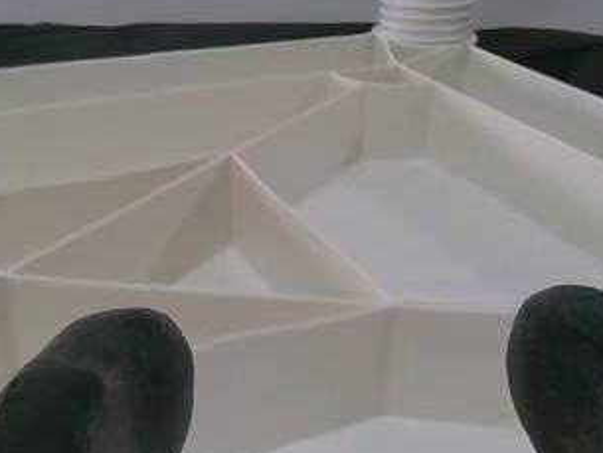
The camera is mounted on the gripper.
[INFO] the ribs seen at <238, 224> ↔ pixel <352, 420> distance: 9 cm.
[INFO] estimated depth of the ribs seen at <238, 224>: 26 cm.
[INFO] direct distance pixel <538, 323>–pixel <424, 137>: 25 cm.
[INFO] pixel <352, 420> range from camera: 18 cm.
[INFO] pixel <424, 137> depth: 34 cm.
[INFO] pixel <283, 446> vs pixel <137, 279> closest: Pixel <283, 446>.
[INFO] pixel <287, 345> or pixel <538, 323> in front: Pixel <538, 323>.
